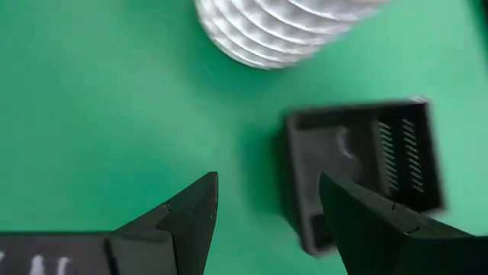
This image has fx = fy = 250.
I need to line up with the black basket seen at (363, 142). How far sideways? It's 0.128 m right.
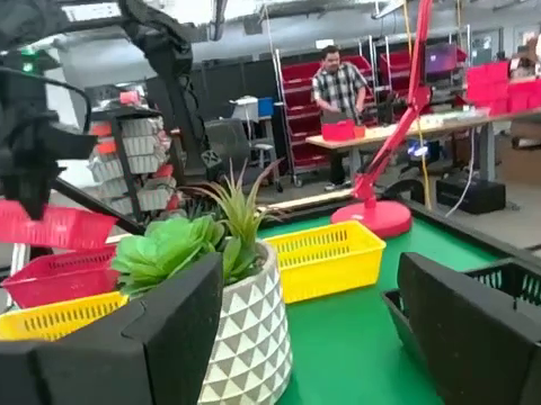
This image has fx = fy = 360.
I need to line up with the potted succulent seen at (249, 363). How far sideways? It's 0.032 m left.
